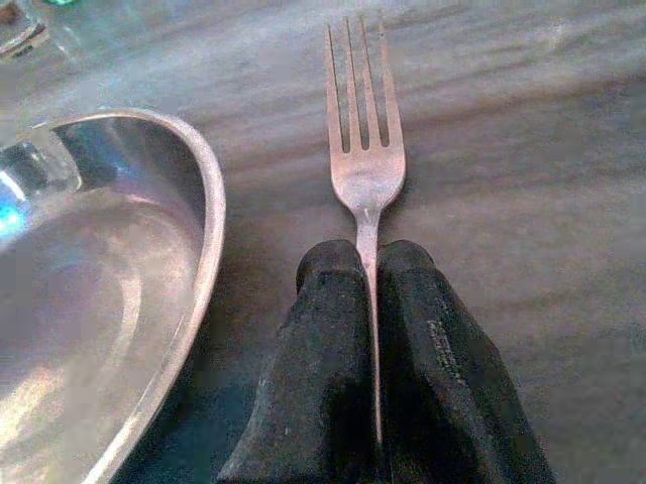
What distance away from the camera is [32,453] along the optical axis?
0.11 metres

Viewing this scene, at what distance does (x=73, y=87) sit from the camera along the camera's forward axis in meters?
0.25

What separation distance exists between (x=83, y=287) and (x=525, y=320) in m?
0.13

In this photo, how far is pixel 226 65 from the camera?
20.7 cm

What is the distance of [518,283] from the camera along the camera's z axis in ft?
0.31

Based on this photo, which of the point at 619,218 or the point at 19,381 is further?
the point at 19,381

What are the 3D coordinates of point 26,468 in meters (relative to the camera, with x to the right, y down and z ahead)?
(-0.076, 0.059, 0.104)

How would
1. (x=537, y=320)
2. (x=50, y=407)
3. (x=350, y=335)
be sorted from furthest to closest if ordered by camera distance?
1. (x=50, y=407)
2. (x=537, y=320)
3. (x=350, y=335)

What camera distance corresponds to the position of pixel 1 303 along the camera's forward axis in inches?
5.34

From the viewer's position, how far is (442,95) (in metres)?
0.14

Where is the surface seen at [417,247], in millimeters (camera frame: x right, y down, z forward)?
(23, 3, 100)

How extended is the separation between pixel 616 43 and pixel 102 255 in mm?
187

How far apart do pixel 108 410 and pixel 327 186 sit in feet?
0.29

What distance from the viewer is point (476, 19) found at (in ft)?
0.55

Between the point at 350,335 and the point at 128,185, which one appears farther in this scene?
the point at 128,185

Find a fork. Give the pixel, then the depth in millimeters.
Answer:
(363, 161), 131 millimeters

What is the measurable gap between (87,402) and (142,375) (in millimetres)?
17

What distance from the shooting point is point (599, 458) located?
0.07 metres
